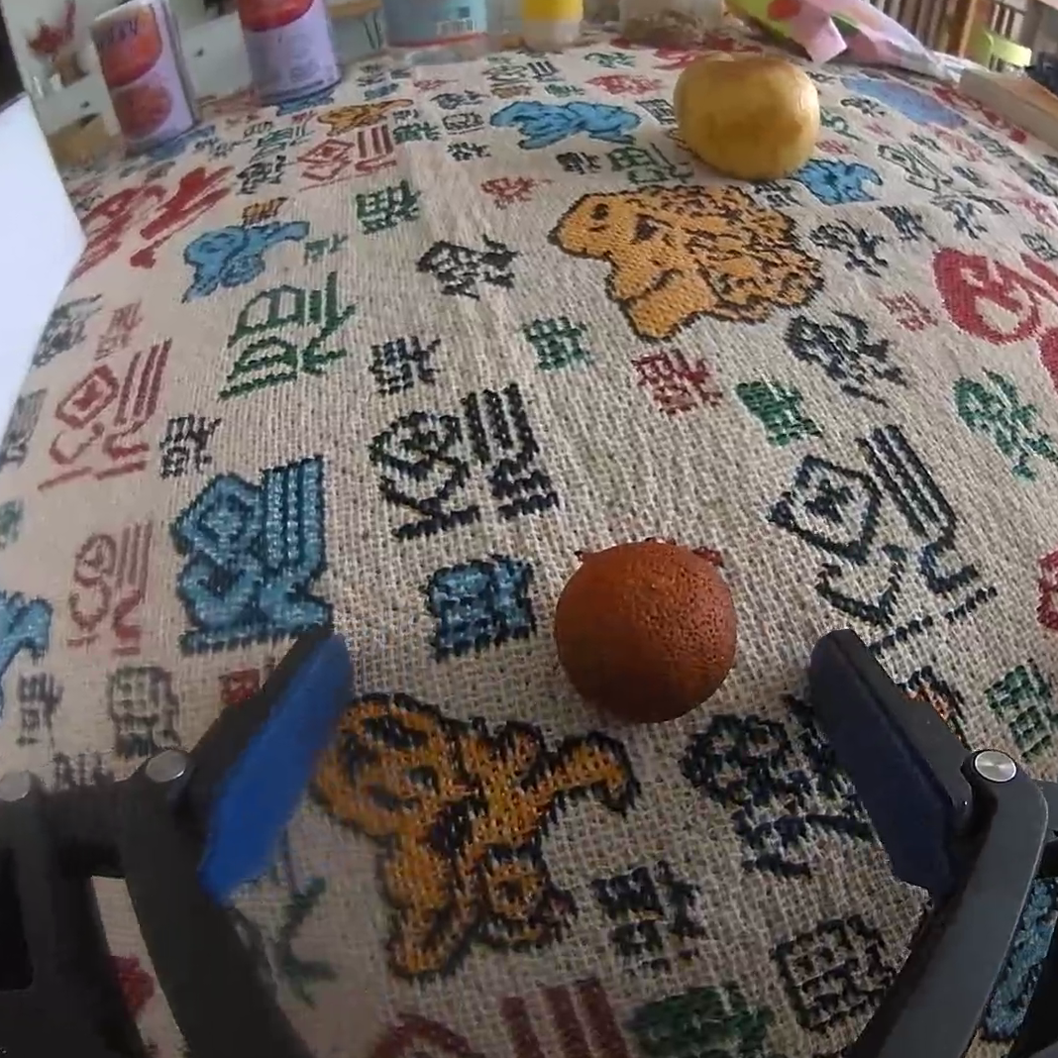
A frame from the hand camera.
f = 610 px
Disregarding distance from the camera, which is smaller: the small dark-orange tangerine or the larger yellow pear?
The small dark-orange tangerine
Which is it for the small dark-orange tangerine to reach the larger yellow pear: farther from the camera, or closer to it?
Farther
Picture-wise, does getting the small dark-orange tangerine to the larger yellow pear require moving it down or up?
Up
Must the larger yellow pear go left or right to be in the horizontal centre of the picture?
Left
